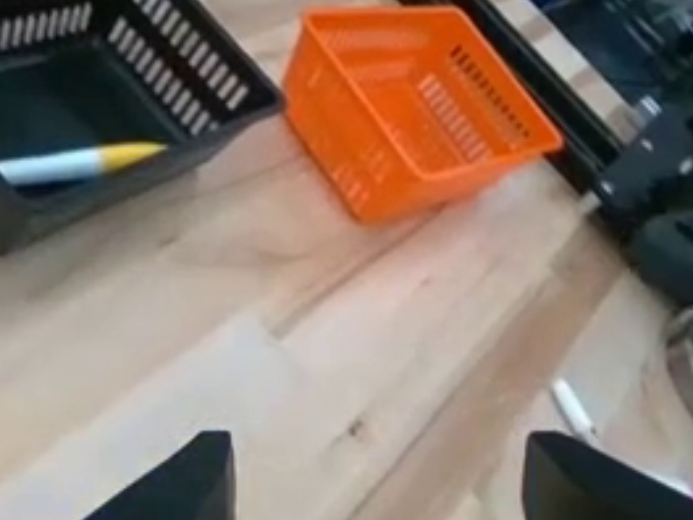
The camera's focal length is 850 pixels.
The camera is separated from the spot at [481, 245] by 0.52 m.
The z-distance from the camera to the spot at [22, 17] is 0.38 m.
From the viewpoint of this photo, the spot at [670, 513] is 0.08 m away.
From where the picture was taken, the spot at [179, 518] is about 0.08 m away.
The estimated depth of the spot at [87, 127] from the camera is 0.39 m.
